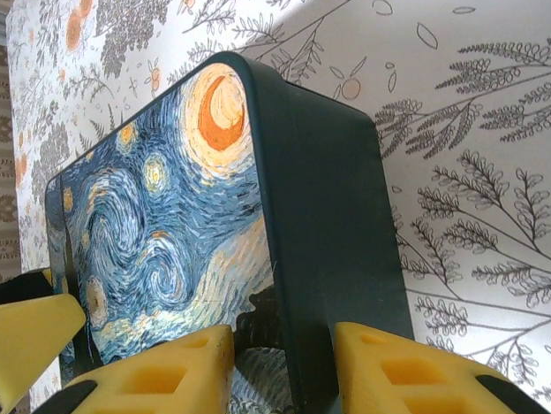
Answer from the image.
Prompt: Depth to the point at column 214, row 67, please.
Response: Roughly 9.3 cm.

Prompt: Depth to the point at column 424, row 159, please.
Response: Roughly 13.1 cm.

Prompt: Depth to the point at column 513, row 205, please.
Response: Roughly 11.2 cm.

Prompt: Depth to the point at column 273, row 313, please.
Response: Roughly 8.2 cm.

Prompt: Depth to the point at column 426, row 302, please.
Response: Roughly 13.1 cm.

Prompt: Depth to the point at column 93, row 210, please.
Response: Roughly 15.0 cm.

